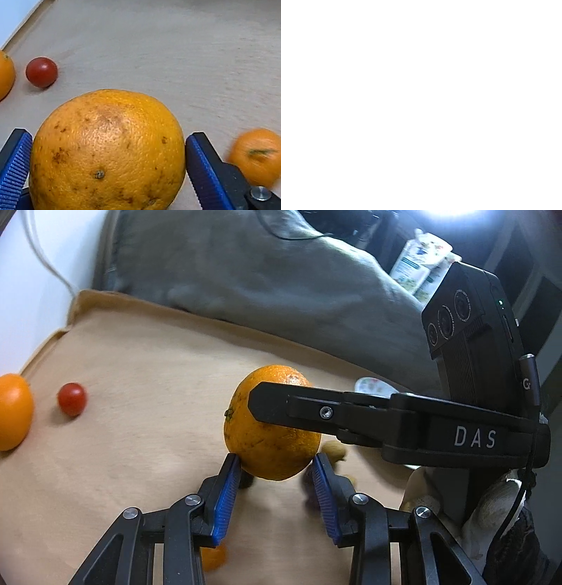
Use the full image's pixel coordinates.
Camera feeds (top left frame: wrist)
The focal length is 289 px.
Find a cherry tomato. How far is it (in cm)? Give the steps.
Pixel: (41, 72)
Opposite edges: (30, 61), (53, 84)
Size in pixels = sqrt((53 - 30)^2 + (84 - 61)^2) = 33 px
Physical size: about 3.5 cm
Distance from the camera = focal length * physical size / size in pixels = 289 * 3.5 / 33 = 30.7 cm
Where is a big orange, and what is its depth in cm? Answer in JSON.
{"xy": [107, 164], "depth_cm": 9.6}
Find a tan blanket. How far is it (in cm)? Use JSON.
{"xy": [267, 48], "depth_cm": 19.3}
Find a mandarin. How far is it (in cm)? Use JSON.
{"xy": [259, 157], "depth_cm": 13.5}
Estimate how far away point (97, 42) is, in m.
0.30
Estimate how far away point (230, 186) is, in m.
0.07
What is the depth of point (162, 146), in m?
0.10
